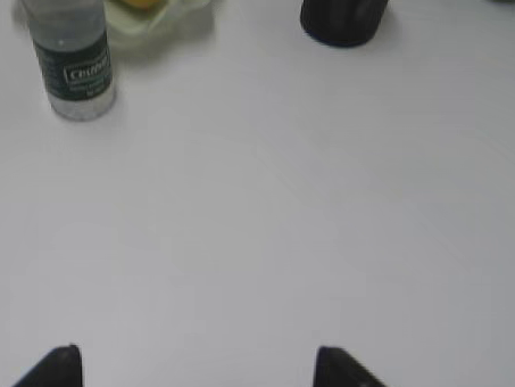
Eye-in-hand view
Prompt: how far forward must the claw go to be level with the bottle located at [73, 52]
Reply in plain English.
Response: The approach depth from the fingertips to the bottle located at [73, 52] is about 34.7 centimetres.

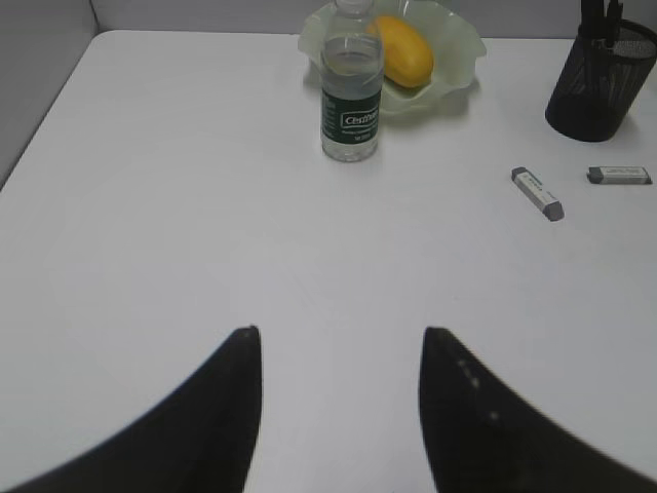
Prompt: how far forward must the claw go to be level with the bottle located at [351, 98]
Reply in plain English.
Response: The approach depth from the fingertips to the bottle located at [351, 98] is about 37.5 centimetres.

